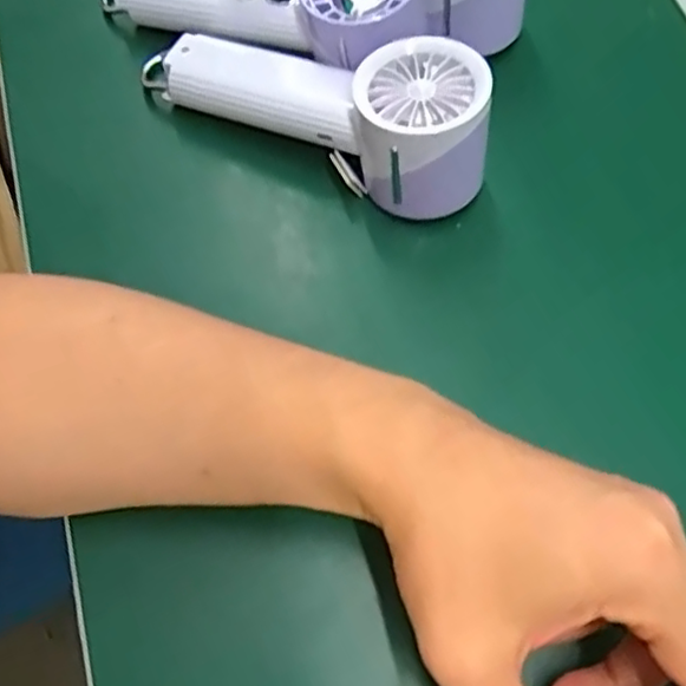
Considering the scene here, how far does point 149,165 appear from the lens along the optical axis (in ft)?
1.323

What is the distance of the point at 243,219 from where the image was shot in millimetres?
382

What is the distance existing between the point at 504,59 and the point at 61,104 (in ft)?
0.849

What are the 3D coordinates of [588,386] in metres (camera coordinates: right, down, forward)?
(0.124, 0.022, 0.364)

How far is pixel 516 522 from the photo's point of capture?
0.724ft

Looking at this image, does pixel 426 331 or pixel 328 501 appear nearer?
pixel 328 501

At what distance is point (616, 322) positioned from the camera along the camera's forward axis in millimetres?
361

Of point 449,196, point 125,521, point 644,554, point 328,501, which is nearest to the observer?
point 644,554

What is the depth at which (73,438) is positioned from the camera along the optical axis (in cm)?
26.0

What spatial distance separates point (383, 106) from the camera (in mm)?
329

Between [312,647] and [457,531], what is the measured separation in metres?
0.110

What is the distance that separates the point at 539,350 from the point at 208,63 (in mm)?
233

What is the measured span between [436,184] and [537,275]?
0.072m

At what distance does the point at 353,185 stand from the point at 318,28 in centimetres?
8.0

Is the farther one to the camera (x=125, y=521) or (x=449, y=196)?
(x=449, y=196)

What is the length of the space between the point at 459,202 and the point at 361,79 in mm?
76

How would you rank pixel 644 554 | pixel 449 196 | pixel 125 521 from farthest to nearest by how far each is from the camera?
pixel 449 196 > pixel 125 521 > pixel 644 554

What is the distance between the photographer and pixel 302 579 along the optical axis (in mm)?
305

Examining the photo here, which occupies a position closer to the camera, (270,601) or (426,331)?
(270,601)

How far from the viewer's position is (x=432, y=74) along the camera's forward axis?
0.334 metres

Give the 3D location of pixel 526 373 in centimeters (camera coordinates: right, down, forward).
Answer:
(9.4, 1.6, 36.9)

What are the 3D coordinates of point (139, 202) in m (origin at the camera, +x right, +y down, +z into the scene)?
(-0.110, -0.076, 0.396)

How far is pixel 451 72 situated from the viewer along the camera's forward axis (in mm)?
331
